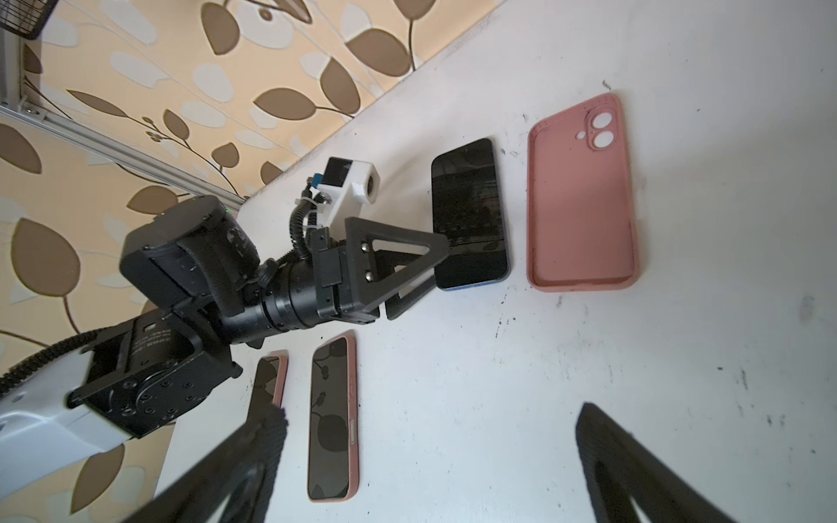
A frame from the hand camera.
Relative to the gripper's fingertips, the pink case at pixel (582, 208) is positioned 0.121 meters to the right, 0.015 meters up and 0.155 meters forward.
For the fingertips to be even with the blue-edged phone, the arm must advance 0.215 meters.
The blue-edged phone lies to the gripper's right.
